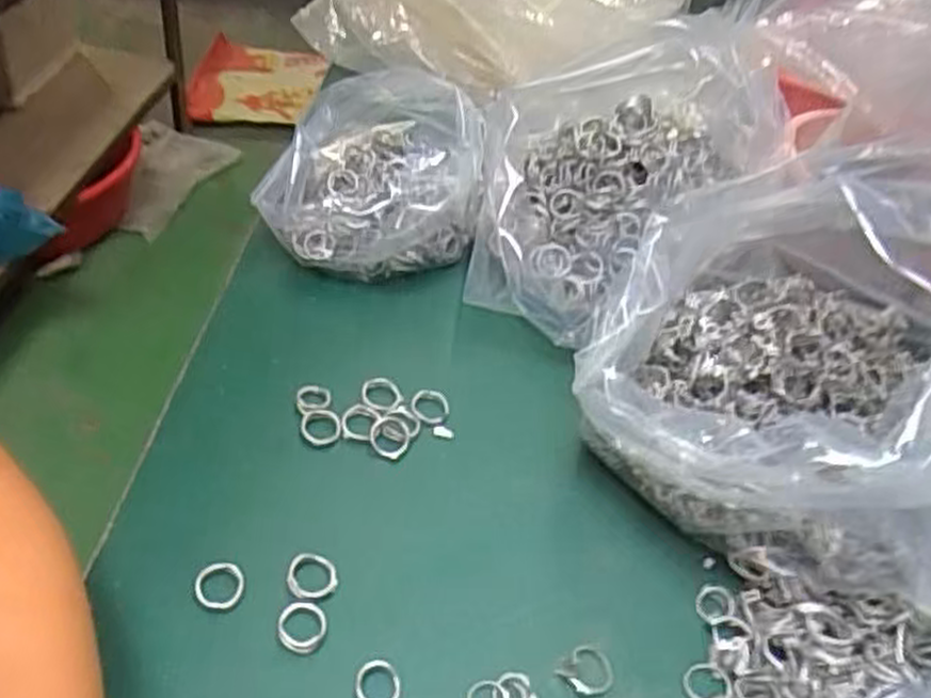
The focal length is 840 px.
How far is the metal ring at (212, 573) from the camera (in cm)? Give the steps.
Endpoints: (193, 586), (245, 586)
Physical size ≈ 2.4 cm
Apparent size = 245 − 193 = 52 px
Distance = focal length × physical size / apparent size = 840 × 2.4 / 52 = 38.8 cm
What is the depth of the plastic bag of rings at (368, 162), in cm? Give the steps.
Endpoints: (250, 195), (479, 194)
Physical size ≈ 16.0 cm
Apparent size = √((479 − 250)² + (195 − 194)²) = 229 px
Distance = focal length × physical size / apparent size = 840 × 16.0 / 229 = 58.7 cm
